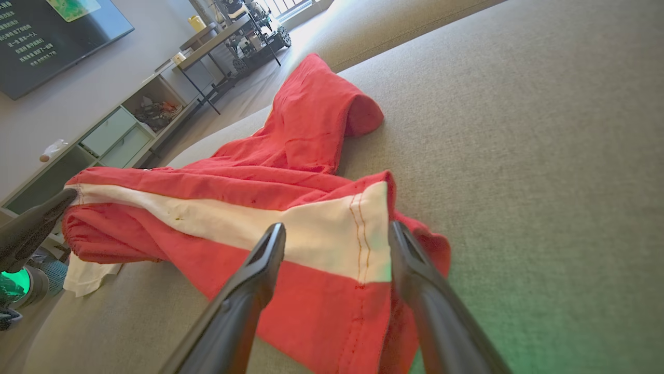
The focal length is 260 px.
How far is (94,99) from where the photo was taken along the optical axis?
204.7 cm

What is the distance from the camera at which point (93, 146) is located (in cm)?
173.4

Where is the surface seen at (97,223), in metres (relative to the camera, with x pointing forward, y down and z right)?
(0.206, 0.013, -0.195)

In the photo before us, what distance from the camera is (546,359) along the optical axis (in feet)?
0.286

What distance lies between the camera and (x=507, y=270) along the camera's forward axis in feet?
0.350

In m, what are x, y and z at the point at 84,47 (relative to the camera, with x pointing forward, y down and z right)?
(1.989, -1.324, -2.042)

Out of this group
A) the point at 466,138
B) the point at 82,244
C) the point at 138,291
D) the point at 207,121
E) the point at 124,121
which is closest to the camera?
the point at 466,138

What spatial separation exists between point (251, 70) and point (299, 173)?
318.4 cm

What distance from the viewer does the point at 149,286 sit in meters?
0.239

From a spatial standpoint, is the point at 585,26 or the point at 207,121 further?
the point at 207,121

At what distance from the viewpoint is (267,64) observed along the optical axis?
2699mm

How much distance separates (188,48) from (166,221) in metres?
3.242

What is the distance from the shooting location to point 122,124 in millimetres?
1911

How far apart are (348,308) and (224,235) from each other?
10.6 cm

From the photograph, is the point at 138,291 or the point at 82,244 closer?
the point at 82,244

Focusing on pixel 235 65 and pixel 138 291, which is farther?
pixel 235 65

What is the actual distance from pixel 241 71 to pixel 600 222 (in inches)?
129.49

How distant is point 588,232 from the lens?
100mm

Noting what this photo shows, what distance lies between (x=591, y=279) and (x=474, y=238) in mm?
43

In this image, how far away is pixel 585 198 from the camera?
106 millimetres

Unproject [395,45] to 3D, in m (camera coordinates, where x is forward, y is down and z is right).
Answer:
(0.489, -0.314, 0.120)

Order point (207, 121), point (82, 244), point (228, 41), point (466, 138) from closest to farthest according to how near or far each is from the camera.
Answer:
point (466, 138) → point (82, 244) → point (207, 121) → point (228, 41)

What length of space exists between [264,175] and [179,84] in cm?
286.3
